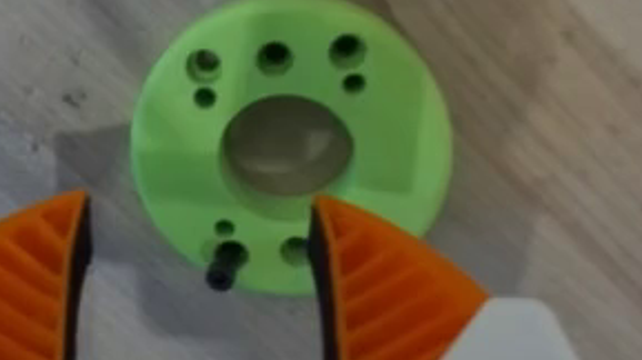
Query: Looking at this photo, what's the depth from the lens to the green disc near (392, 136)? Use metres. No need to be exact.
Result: ~0.22m
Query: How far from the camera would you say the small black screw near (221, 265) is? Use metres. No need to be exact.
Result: ~0.23m
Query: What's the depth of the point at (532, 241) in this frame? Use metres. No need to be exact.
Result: ~0.26m
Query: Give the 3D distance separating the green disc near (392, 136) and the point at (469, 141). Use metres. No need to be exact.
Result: ~0.03m
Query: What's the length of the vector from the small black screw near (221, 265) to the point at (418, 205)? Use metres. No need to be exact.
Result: ~0.06m
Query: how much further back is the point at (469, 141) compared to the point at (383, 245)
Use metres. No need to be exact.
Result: ~0.08m
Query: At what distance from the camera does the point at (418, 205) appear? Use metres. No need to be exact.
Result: ~0.23m
